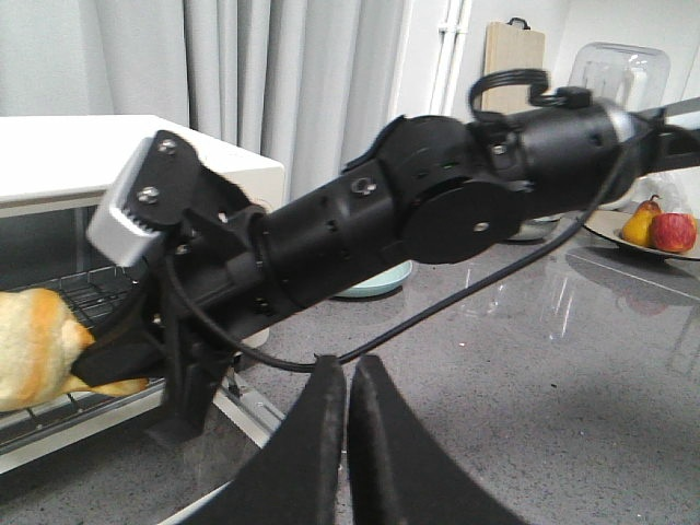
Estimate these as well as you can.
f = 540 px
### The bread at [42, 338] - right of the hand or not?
nope

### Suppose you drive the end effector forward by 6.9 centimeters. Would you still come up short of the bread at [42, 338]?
yep

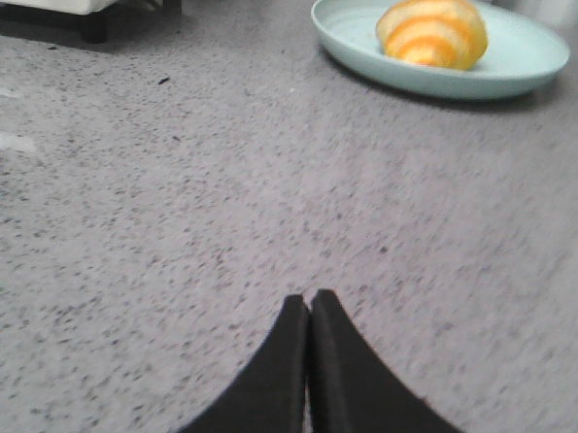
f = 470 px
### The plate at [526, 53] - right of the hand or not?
yep

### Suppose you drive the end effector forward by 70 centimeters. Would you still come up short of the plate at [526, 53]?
nope

